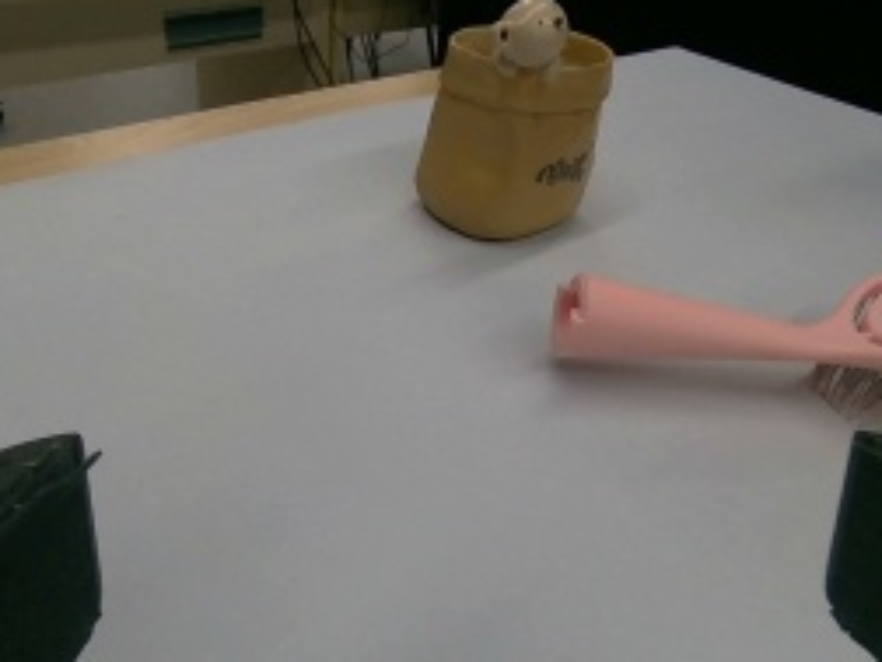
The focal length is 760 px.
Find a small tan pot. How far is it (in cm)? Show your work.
Location: (516, 134)
Opposite edges: (437, 98), (597, 138)
Size in the image = √((597 − 437)² + (138 − 98)²) = 165 px
Actual size ≈ 7.5 cm
Depth = focal length × actual size / size in the image = 760 × 7.5 / 165 = 34.5 cm
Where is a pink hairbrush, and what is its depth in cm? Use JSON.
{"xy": [866, 327], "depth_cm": 27.5}
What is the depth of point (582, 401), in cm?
27.0
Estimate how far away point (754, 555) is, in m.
0.22
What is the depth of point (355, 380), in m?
0.27
